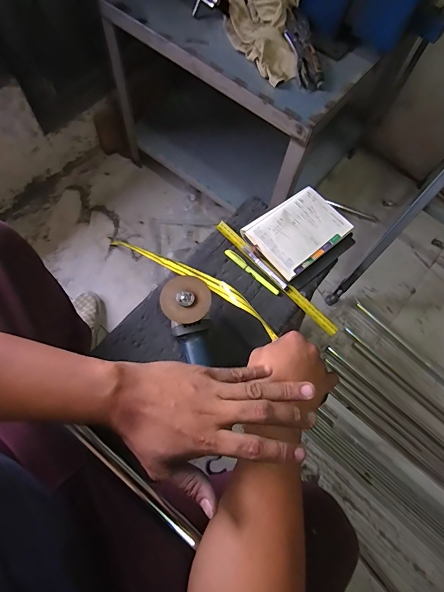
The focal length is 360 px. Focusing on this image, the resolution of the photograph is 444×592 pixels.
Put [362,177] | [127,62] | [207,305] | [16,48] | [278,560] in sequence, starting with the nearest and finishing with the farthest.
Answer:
[278,560] → [207,305] → [16,48] → [127,62] → [362,177]

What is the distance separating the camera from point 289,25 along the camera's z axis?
0.786 metres

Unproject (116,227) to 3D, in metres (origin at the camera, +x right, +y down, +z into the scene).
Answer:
(-0.360, -0.234, 1.225)

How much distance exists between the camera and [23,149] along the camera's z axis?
1115 mm

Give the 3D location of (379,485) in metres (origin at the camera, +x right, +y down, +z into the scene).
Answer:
(0.432, 0.519, 0.982)

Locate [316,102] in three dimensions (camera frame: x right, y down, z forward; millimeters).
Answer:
(198, -406, 751)

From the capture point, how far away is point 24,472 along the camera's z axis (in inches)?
15.28

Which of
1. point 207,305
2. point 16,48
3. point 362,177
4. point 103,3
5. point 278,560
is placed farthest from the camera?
point 362,177

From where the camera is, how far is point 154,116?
4.189 feet

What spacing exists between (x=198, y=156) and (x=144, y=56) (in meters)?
0.345

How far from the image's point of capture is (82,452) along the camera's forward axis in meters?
0.467

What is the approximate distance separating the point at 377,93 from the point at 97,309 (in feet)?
3.512

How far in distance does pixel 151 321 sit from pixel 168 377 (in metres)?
0.363

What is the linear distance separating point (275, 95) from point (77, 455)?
75.0 centimetres

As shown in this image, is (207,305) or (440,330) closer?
(207,305)

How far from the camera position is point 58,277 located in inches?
45.60

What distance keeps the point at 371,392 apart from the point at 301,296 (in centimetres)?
54.2

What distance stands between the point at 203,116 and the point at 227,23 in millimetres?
455

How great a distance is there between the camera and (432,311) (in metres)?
1.191

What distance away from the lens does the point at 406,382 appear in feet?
3.771

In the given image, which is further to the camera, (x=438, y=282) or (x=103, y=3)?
(x=438, y=282)

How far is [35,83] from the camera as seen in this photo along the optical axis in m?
1.116

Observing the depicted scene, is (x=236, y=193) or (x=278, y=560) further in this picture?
(x=236, y=193)
